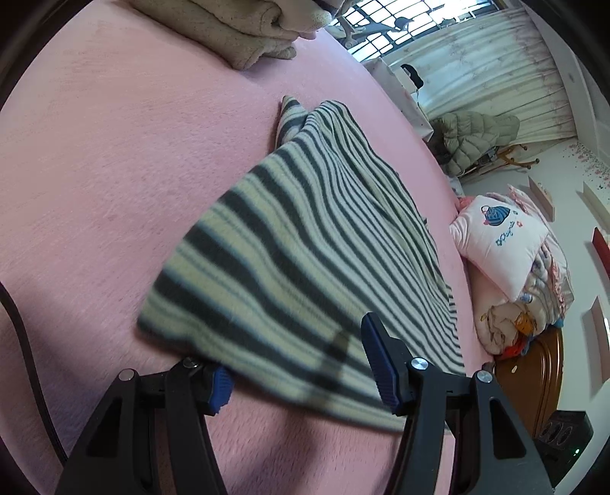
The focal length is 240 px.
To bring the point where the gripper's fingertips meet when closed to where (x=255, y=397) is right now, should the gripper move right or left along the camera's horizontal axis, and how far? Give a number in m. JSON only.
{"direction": "left", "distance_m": 0.022}

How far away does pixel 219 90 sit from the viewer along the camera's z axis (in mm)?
135

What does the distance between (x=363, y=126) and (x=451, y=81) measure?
211.7cm

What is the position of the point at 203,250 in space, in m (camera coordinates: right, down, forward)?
(-0.040, -0.003, 0.088)

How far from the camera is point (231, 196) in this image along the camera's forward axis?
0.104m

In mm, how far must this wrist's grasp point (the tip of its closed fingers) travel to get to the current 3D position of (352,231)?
86

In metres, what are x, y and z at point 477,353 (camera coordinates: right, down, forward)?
(0.692, 0.380, 0.695)

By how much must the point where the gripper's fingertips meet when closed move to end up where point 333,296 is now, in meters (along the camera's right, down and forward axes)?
(0.018, -0.012, 0.008)

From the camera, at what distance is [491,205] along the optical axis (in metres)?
0.707

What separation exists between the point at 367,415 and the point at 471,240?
0.812 metres

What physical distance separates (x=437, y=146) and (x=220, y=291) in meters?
2.305

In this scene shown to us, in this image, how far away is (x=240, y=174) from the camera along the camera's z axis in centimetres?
12.7

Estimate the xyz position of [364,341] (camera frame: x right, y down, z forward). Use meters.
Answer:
(0.030, 0.042, 0.110)

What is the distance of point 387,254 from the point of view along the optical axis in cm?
21.4

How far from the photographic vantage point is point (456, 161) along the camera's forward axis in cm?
152.2

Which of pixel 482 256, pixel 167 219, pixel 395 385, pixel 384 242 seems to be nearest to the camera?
pixel 395 385

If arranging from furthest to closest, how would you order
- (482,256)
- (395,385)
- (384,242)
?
(482,256)
(384,242)
(395,385)

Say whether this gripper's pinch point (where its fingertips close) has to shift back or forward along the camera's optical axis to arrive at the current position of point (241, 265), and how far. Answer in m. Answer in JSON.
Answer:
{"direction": "back", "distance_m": 0.034}

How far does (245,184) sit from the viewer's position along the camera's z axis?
0.110 meters

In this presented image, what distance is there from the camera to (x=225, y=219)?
97 mm

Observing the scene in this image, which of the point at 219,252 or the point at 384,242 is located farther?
the point at 384,242

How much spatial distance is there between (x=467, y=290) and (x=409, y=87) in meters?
1.552

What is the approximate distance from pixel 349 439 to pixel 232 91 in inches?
10.47

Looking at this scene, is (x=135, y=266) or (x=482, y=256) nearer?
(x=135, y=266)

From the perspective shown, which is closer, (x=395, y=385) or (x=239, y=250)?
(x=395, y=385)

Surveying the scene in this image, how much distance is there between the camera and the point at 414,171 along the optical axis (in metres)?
0.561

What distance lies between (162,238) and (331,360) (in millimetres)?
108
